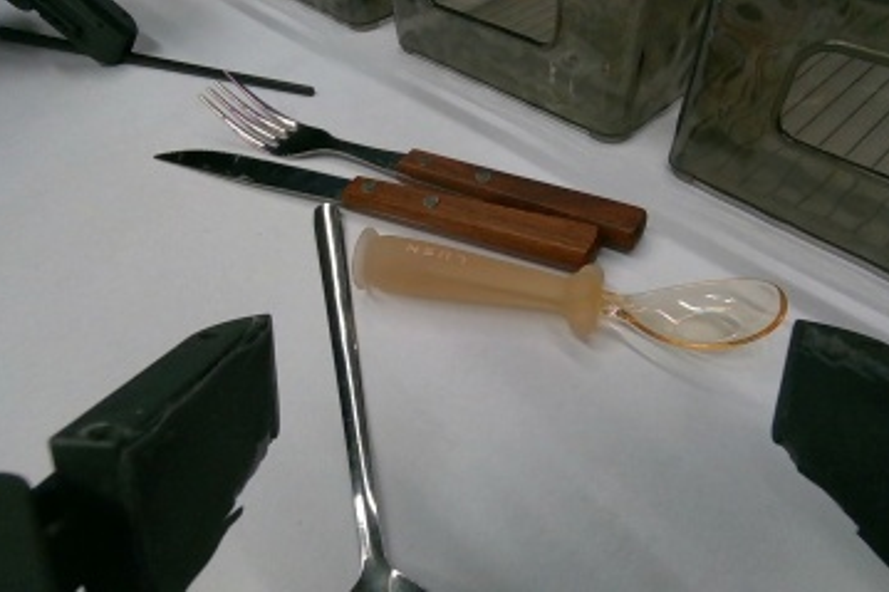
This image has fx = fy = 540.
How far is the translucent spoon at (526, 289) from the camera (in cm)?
16.7
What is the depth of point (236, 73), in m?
0.293
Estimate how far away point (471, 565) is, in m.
0.125
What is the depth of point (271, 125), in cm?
25.4
